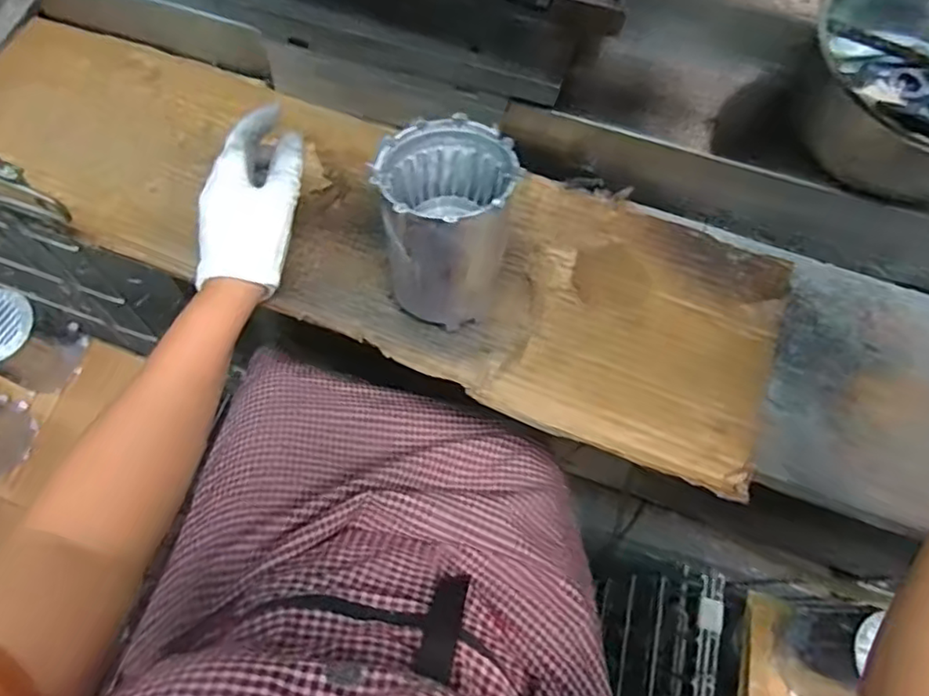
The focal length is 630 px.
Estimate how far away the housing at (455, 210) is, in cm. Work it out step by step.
Edges: (445, 118), (445, 331)
Real size: about 15.7 cm
Apparent size = 331 - 118 = 213 px
Distance from the camera = focal length * real size / apparent size = 630 * 15.7 / 213 = 46.4 cm
